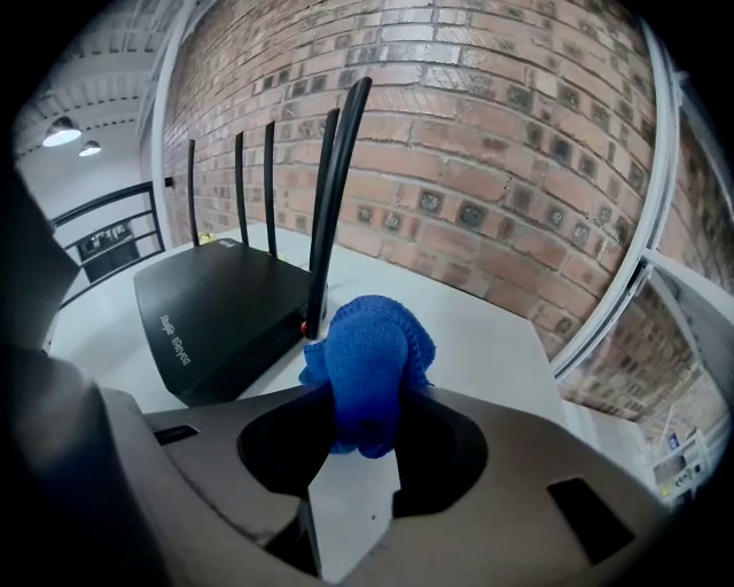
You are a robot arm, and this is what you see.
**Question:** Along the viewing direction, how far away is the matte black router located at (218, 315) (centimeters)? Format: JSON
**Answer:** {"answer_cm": 12.7}

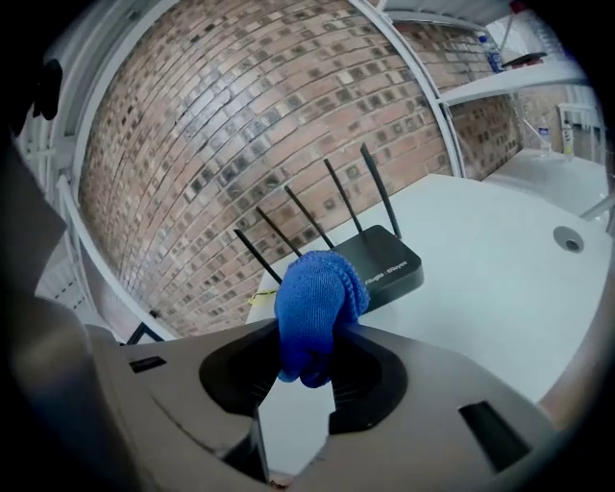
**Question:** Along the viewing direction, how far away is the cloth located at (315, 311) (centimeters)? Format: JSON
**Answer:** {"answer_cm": 8.2}

